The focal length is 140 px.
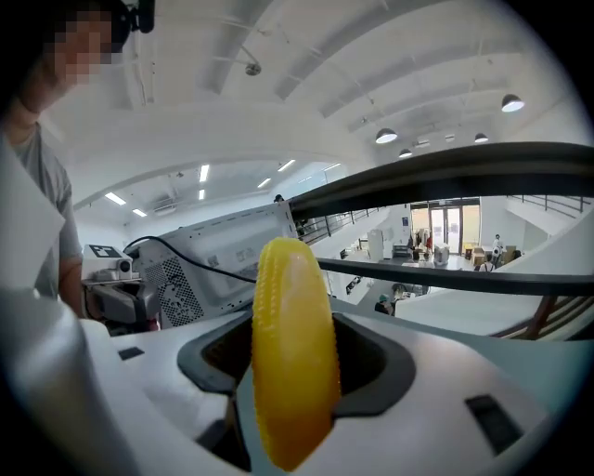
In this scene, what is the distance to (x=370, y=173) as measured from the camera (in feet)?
0.715

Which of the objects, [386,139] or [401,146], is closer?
[386,139]

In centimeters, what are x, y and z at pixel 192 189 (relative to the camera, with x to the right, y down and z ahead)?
(-405.4, -201.7, 455.7)

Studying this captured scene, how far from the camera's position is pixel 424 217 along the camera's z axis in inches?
201.96

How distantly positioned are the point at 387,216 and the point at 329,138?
4.514 meters

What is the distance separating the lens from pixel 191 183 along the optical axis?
4.294m

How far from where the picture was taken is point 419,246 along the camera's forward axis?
5274 mm

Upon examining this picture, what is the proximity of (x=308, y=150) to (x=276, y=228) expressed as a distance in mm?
3295

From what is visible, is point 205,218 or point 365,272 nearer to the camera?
point 365,272

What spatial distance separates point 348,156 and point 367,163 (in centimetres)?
139.5

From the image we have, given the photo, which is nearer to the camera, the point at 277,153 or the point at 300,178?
the point at 277,153

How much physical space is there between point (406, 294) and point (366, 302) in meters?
1.212

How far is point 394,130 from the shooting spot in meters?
3.823

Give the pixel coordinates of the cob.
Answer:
(292, 354)

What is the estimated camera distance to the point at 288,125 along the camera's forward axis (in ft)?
8.321

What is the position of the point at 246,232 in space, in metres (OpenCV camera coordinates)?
(-0.120, -0.019, 0.325)

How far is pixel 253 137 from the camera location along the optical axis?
2.131 m

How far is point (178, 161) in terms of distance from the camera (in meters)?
1.486
